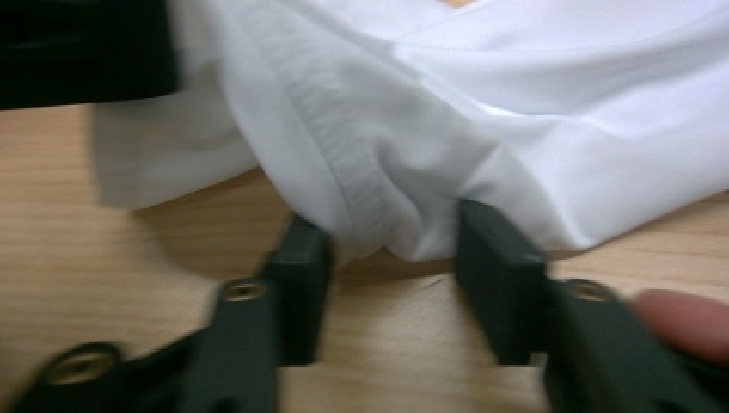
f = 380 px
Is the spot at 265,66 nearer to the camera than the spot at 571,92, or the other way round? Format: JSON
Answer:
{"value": "spot at 265,66"}
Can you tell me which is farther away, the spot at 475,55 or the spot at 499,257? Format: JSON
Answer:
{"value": "spot at 475,55"}
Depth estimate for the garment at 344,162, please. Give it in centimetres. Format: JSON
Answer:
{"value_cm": 8.3}
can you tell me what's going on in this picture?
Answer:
a black gripper is positioned at the edge of a crumpled piece of white fabric on a light wood surface, with what looks like a fingertip at the right edge.
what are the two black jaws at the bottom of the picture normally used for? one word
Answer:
gripping
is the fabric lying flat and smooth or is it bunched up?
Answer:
it's bunched up with folds and creases.
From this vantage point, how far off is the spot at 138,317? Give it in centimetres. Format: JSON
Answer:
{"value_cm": 12.6}
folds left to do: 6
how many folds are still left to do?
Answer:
there are 6 folds left to do.
